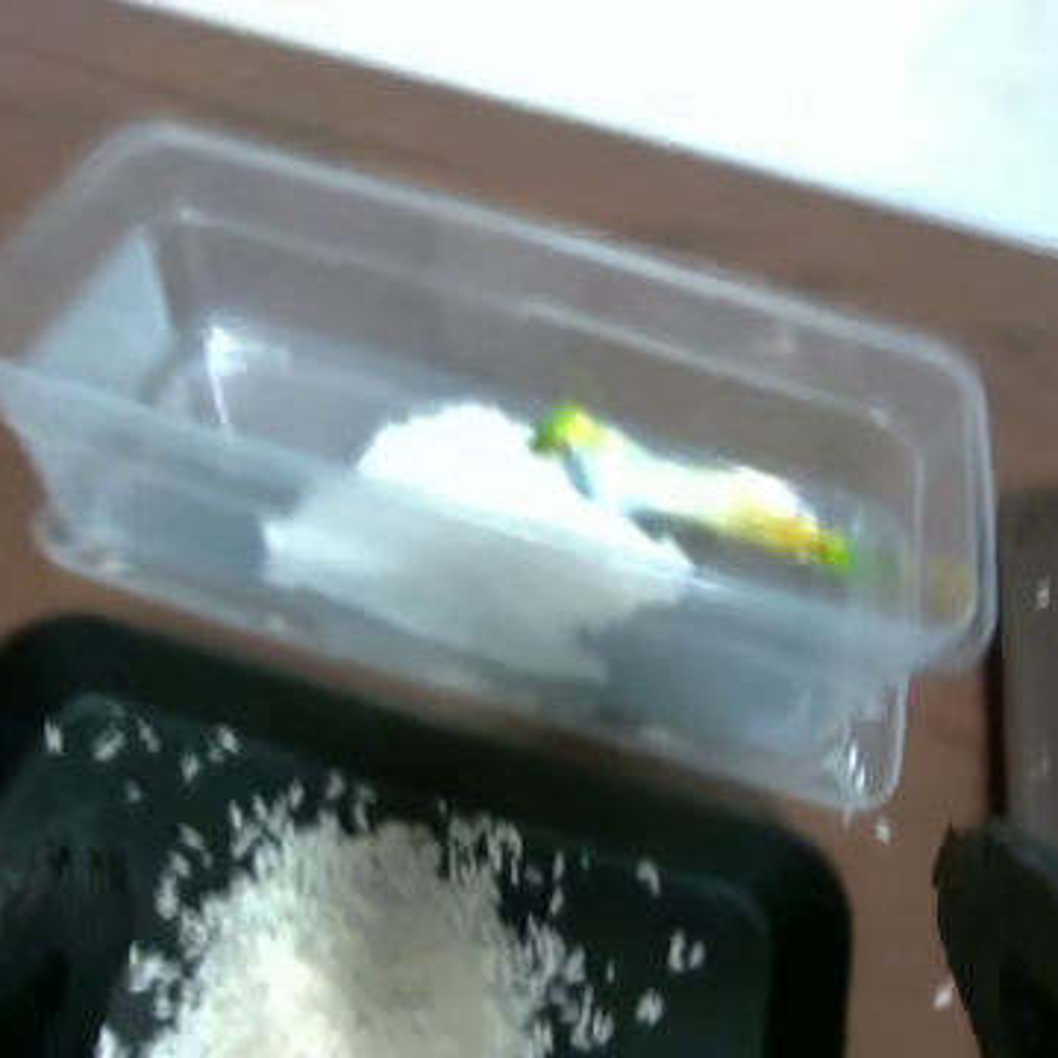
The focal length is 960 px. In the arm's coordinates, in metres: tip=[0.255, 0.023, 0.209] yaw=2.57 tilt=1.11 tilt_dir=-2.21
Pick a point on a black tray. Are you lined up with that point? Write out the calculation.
Black tray: pixel (80, 674)
Going straight down, the gripper lands: below the picture
Offset right in the picture ≈ -0.121 m
Offset up in the picture ≈ 0.120 m
Picture right, in the arm's axes = (cos(yaw), sin(yaw)) = (cos(2.57), sin(2.57)) = (-0.841, 0.541)
Picture up, in the arm's axes = (-sin(yaw), cos(yaw)) = (-0.541, -0.841)
Move = offset right × picture right + offset up × picture up = -0.121 × (-0.841, 0.541) + 0.120 × (-0.541, -0.841) = (0.037, -0.166) m
New position = tip + move = (0.255, 0.023) + (0.037, -0.166) = (0.292, -0.143) m
Length of the move = √(0.037² + (-0.166)²) = 0.170 m
Lined up (within 0.02 m)? 0.170 ≥ 0.02, so no
